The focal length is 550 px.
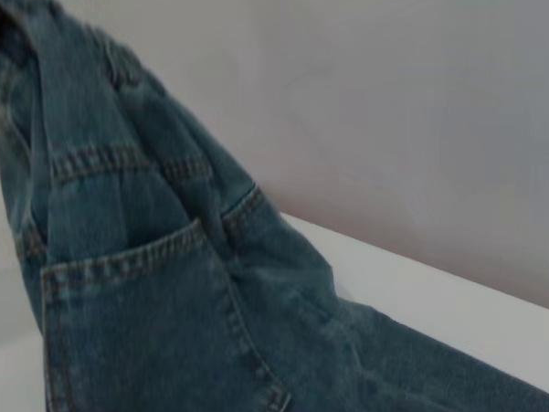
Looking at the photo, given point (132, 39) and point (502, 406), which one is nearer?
point (502, 406)

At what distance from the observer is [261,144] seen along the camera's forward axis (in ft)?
1.646

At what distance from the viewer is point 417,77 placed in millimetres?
356

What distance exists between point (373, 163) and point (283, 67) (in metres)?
0.104

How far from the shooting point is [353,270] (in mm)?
401

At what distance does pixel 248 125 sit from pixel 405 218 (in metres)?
0.169

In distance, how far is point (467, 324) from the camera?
13.35 inches

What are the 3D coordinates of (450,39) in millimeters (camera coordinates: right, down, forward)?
(105, -99, 329)

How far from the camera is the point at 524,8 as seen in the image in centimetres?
29.3

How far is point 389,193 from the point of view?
421 mm

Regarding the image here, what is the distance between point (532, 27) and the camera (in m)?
0.294

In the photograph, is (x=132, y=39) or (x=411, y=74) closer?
(x=411, y=74)

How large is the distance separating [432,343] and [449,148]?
12.7 centimetres

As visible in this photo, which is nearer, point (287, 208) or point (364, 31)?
point (364, 31)

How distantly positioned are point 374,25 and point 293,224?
179mm

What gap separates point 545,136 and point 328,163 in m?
0.175

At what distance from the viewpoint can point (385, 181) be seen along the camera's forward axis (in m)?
0.417

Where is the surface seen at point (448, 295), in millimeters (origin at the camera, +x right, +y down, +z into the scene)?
(115, 59, 363)

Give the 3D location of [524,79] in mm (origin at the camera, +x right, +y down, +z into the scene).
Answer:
(140, -71, 310)

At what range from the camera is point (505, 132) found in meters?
0.332

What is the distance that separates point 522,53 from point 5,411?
36.2 cm
